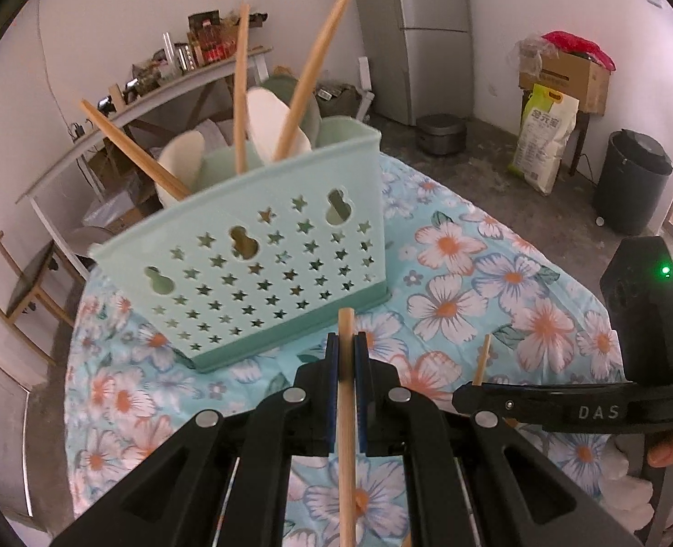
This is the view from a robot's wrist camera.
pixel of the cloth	(482, 279)
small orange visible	No.
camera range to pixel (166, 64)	85.6 cm.
